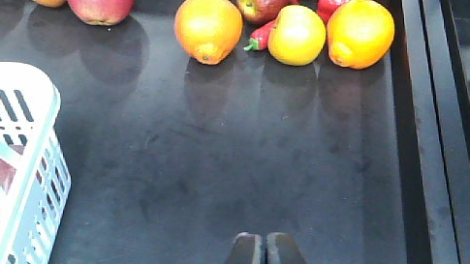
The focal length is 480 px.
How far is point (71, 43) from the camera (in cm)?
70.7
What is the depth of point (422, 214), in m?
0.487
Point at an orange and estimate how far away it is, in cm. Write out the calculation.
Location: (208, 20)
Edge pixels: (180, 5), (233, 47)
Span in pixels = √((233 - 180)² + (47 - 5)²) = 68 px
Actual span ≈ 8.9 cm
Distance = focal length × actual span / span in pixels = 480 × 8.9 / 68 = 62.8 cm
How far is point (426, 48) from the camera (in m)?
0.630
